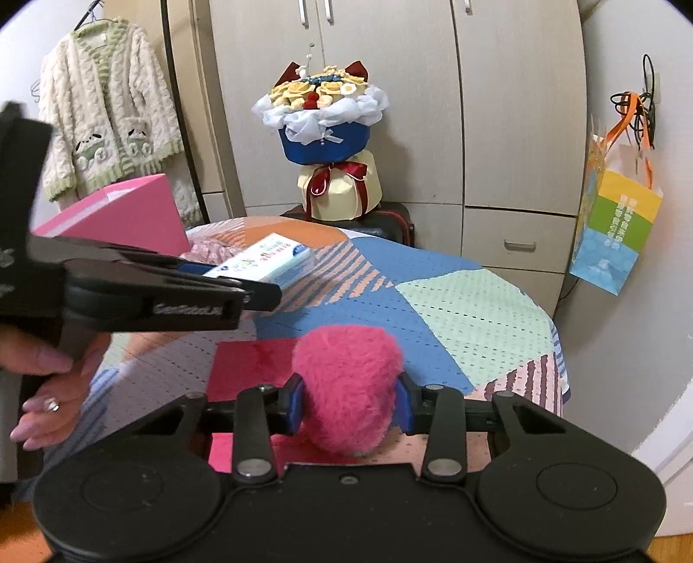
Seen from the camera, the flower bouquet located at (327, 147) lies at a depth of 610 millimeters.
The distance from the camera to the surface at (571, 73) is 511 millimeters.
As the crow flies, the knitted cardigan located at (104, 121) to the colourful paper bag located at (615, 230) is 1355 millimeters.
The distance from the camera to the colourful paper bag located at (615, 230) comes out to 351 millimeters.
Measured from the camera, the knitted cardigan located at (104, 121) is 712 millimeters away.
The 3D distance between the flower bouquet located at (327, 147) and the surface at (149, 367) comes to 554 millimeters.
